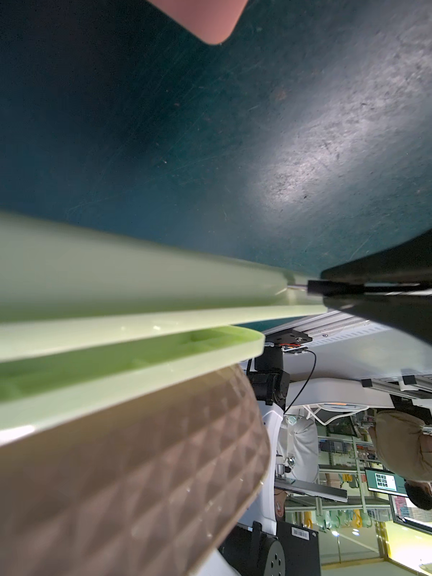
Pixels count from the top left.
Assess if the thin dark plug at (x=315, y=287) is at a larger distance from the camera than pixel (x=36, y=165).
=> No
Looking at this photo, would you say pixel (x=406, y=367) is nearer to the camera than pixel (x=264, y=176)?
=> No
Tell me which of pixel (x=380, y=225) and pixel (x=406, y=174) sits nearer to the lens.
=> In the depth comparison of pixel (x=380, y=225) and pixel (x=406, y=174), the closer one is pixel (x=406, y=174).
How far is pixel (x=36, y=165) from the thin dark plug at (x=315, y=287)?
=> A string stretched from pixel (x=36, y=165) to the thin dark plug at (x=315, y=287) would measure 0.255 meters.
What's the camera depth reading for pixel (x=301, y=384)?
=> In camera coordinates, pixel (x=301, y=384) has a depth of 0.885 meters.
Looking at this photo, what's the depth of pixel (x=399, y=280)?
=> Looking through the camera, pixel (x=399, y=280) is about 0.070 meters away.
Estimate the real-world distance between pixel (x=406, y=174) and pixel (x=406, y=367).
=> Between pixel (x=406, y=174) and pixel (x=406, y=367), the distance is 0.675 meters.
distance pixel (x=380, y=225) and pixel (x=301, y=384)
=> distance from pixel (x=380, y=225) to pixel (x=301, y=384) is roughly 0.763 meters
